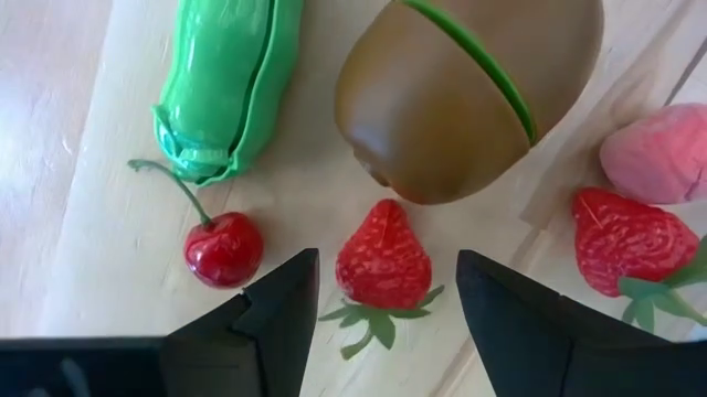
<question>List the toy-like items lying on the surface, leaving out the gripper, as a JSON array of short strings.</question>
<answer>["green pea pod", "red cherry", "brown object with a green seam", "strawberry", "strawberry", "pink rounded object"]</answer>
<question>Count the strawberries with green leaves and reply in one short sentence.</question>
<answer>There are two strawberries with green leaves.</answer>
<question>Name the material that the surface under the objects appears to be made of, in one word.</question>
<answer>Wood</answer>
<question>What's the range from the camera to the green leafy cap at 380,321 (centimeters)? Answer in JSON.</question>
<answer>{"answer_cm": 14.2}</answer>
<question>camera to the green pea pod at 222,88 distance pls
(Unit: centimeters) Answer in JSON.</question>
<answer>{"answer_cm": 9.6}</answer>
